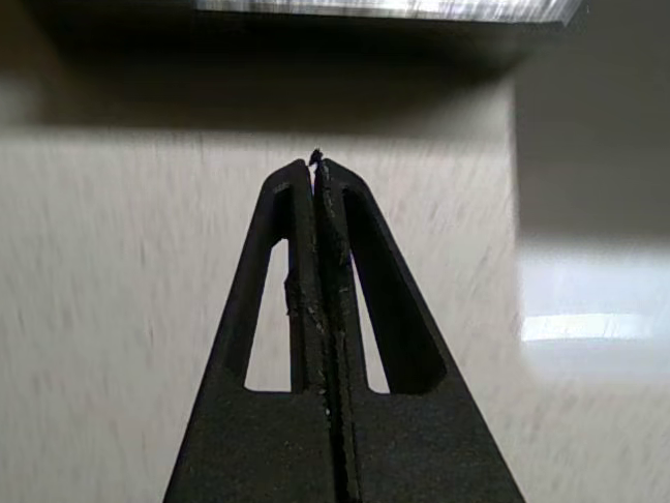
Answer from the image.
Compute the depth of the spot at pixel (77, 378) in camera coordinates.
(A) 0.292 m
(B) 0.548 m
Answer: (A) 0.292 m
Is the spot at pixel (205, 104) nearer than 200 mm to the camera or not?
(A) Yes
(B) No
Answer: (B) No
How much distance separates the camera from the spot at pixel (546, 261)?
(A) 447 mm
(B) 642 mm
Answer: (A) 447 mm
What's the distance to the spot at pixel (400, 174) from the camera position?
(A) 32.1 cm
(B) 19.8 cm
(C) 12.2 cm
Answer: (A) 32.1 cm
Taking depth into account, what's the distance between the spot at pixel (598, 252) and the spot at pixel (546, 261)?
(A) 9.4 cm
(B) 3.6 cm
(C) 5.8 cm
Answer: (B) 3.6 cm
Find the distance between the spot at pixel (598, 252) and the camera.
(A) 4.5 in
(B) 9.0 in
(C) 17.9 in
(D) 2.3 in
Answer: (C) 17.9 in
